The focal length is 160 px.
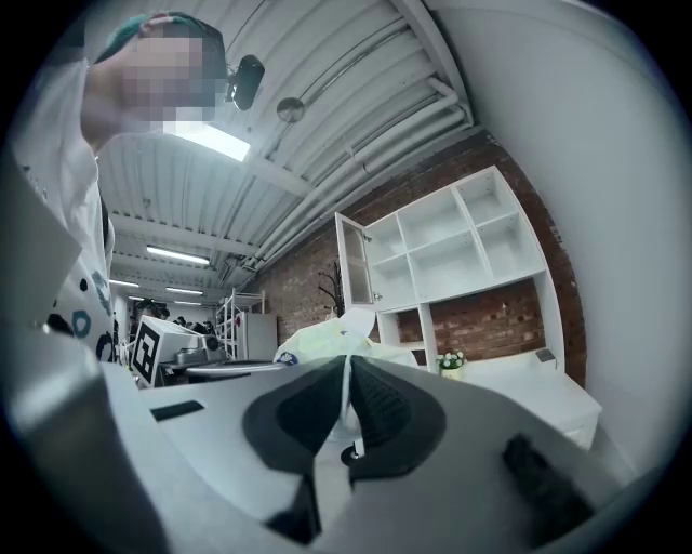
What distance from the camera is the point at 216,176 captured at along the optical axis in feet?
4.771

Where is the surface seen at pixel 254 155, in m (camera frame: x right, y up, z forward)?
(-0.941, 1.224, 1.278)

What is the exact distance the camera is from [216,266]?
11.501 feet

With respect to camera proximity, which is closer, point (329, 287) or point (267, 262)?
point (329, 287)

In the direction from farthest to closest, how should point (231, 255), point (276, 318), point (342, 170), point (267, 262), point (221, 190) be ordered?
1. point (231, 255)
2. point (267, 262)
3. point (276, 318)
4. point (221, 190)
5. point (342, 170)

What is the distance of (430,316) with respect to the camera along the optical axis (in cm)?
102.4

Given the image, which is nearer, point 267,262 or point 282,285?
point 282,285

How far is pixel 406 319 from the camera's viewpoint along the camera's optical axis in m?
1.196

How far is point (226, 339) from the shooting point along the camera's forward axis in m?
2.782

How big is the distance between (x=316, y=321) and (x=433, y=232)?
158.7 centimetres

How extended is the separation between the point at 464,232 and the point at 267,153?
1.919m

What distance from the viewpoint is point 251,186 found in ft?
5.726

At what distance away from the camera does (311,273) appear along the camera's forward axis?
84.54 inches

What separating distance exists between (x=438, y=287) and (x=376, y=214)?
941 millimetres

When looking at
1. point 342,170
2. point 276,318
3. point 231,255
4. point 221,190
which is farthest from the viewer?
point 231,255

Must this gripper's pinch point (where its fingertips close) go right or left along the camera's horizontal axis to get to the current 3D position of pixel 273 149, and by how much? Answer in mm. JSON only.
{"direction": "left", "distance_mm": 784}

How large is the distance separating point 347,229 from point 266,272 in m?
2.716

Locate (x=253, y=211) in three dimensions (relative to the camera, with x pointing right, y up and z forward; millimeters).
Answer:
(-1435, 994, 2169)

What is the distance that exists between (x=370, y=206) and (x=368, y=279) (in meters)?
0.969

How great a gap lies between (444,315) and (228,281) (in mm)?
4813

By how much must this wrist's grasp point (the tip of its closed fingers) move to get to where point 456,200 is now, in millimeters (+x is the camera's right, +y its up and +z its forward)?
(660, 515, 720)

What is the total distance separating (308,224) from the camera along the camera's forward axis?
6.814ft

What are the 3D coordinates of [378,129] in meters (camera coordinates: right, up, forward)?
(0.303, 1.475, 1.284)

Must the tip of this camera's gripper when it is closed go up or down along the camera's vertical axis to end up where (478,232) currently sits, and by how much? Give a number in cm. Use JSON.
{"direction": "up", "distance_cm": 31.1}

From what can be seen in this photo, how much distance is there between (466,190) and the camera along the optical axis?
0.845 meters

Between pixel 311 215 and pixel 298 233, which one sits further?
pixel 298 233

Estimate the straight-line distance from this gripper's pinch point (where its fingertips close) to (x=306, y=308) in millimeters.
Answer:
2114
